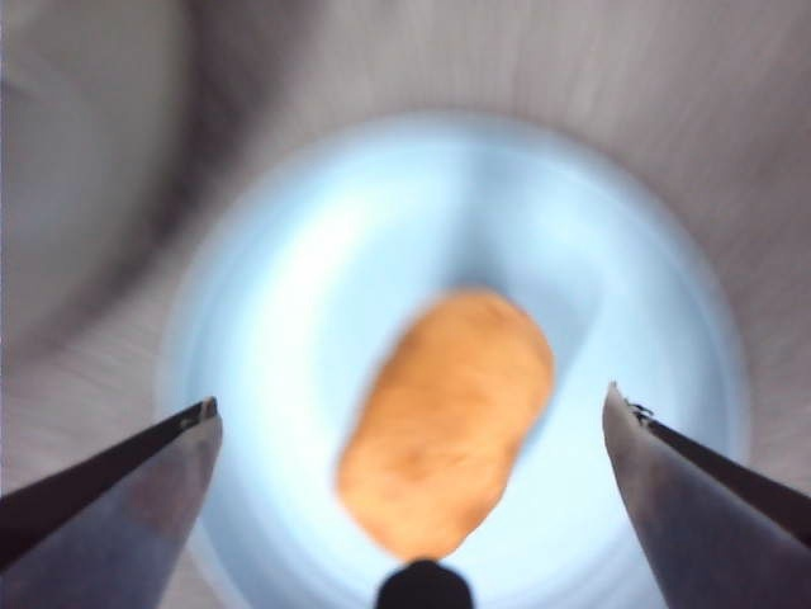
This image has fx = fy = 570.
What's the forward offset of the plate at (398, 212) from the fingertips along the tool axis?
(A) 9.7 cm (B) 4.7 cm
A
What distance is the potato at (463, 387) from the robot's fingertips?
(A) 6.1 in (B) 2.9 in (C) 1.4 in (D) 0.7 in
C
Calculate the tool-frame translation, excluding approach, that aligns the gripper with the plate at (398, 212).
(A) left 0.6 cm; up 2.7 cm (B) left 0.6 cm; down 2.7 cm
A
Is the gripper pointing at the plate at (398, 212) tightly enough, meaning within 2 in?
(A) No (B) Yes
B
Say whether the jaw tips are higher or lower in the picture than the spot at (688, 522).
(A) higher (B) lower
A
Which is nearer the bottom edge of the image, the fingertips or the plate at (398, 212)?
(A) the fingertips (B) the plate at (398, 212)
A
